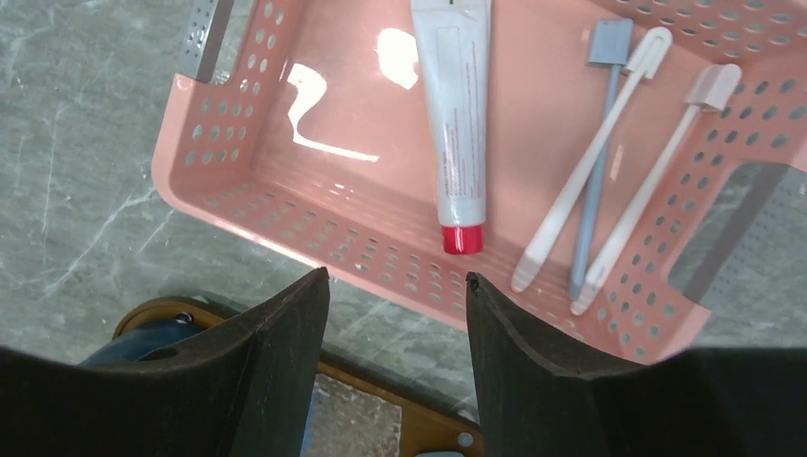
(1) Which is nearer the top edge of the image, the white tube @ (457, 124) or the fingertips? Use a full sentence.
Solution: The white tube @ (457, 124) is closer to the top edge than the fingertips.
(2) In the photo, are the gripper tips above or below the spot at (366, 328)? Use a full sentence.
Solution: In the photo, the gripper tips are above the spot at (366, 328).
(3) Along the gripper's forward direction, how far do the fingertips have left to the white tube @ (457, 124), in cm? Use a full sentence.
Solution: The forward distance from the fingertips along the gripper's axis to the white tube @ (457, 124) is 12.9 cm.
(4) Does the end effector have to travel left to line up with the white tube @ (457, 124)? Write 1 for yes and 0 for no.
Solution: 0
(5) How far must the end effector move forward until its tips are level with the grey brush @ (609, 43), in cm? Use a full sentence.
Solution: Along the tool axis, the grey brush @ (609, 43) sits beyond the tool tip by 16.2 cm.
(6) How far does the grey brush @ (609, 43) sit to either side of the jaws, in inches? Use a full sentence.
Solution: The lateral move that lines the hand up with the grey brush @ (609, 43) is 4.9 in right.
